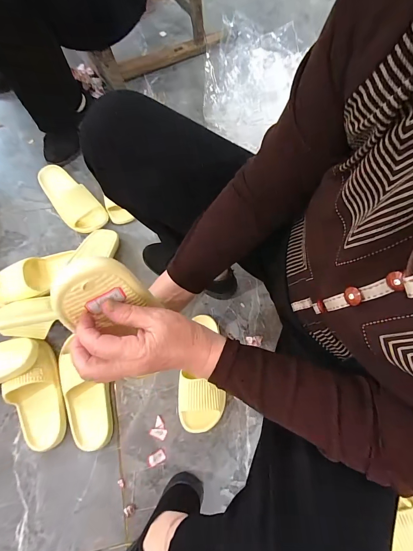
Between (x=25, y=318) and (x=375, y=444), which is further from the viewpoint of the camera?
(x=25, y=318)

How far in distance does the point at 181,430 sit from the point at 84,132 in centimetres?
61.4

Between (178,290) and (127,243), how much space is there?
0.41 meters

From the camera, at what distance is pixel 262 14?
3.581ft

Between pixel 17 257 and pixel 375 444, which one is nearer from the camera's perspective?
pixel 375 444

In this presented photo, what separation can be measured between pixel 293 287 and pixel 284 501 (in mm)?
239

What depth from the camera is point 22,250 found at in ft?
2.49

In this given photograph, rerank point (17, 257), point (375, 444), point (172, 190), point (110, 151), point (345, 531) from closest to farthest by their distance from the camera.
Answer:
point (375, 444) → point (345, 531) → point (110, 151) → point (172, 190) → point (17, 257)

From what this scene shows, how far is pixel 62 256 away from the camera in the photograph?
0.72m

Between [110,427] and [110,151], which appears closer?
[110,151]

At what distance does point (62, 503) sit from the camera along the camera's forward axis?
0.59 m

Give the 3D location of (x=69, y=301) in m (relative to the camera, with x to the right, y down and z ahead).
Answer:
(-0.125, 0.024, 0.258)

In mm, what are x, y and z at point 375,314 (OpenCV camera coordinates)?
(127, 30, 213)

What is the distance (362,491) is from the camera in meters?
0.29

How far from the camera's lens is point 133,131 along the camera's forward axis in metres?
0.39

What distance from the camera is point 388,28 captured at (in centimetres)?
15.1

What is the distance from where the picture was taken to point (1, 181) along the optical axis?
2.668ft

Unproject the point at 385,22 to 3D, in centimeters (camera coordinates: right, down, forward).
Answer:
(9.7, -13.7, 15.2)

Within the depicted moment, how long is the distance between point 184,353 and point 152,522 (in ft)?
1.53

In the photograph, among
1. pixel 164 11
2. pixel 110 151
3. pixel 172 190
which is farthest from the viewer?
pixel 164 11

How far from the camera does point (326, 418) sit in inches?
10.64

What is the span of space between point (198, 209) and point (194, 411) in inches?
17.19

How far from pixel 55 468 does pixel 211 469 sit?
337mm
